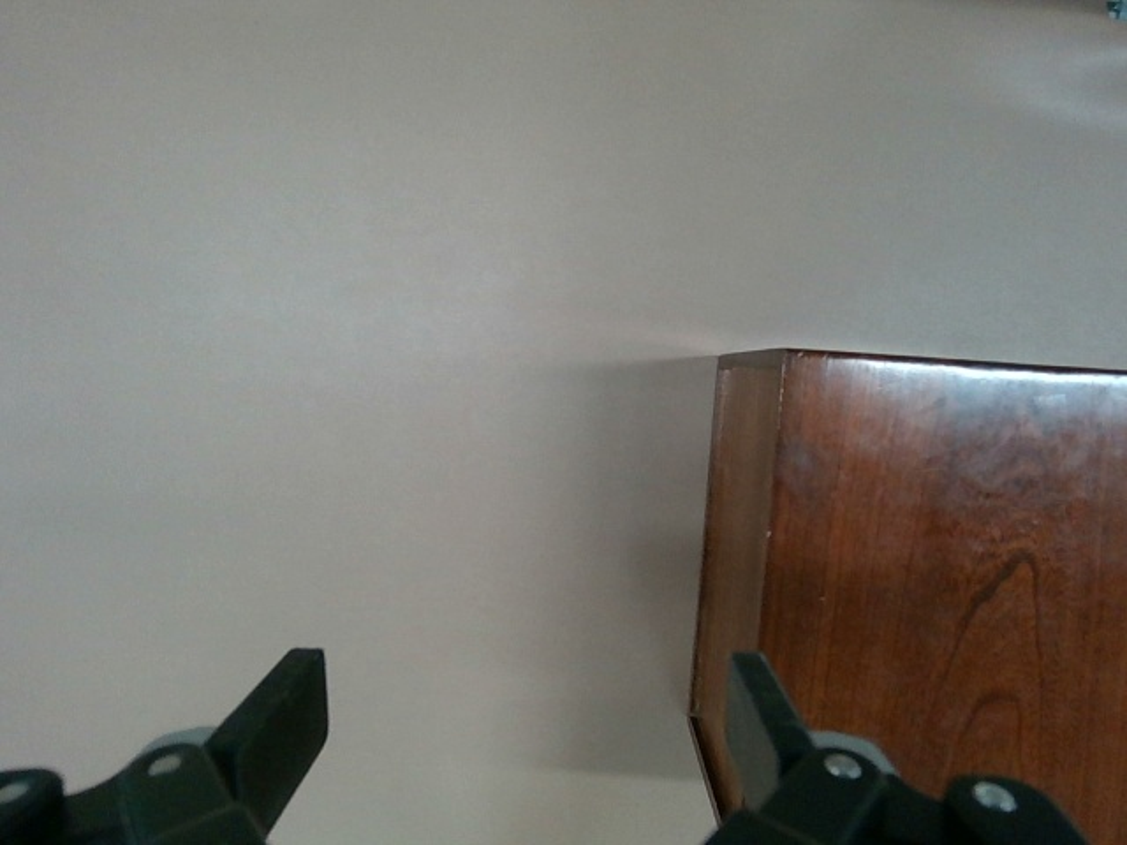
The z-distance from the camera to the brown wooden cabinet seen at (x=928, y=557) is 41.5 cm.
